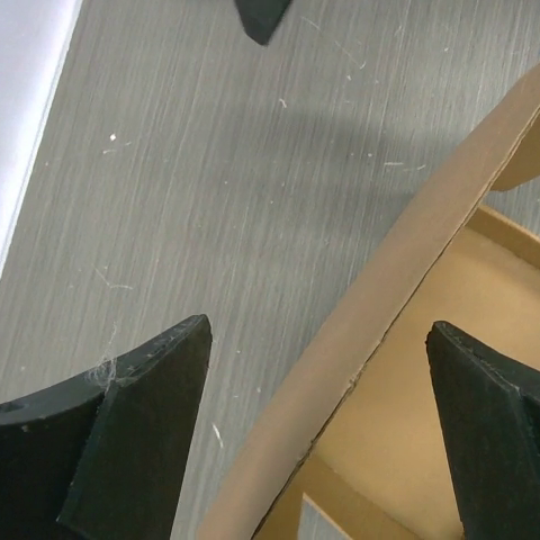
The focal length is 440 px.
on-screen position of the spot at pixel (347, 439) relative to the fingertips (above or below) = below
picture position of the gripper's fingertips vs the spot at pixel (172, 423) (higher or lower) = higher
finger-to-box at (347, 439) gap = 28.0cm
